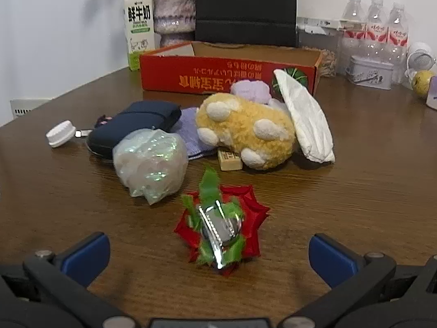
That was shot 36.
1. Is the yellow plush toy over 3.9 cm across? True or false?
true
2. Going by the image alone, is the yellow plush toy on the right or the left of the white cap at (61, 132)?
right
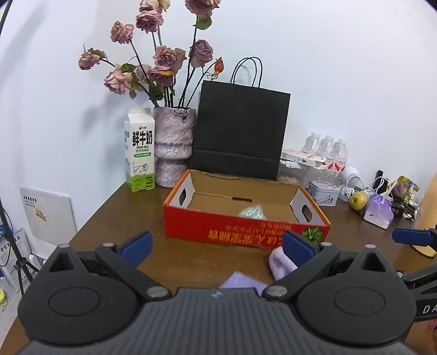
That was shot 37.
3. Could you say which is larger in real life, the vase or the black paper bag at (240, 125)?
the black paper bag
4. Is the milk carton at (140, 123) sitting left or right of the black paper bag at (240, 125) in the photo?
left
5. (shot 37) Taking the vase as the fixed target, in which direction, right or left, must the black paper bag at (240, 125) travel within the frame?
left
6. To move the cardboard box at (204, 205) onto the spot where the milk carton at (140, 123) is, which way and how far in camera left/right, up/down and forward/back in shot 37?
left by 16.9 cm / up by 21.4 cm / back by 3.2 cm
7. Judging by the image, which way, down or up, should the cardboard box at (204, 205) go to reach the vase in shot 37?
up
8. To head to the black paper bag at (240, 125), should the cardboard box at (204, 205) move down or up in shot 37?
up
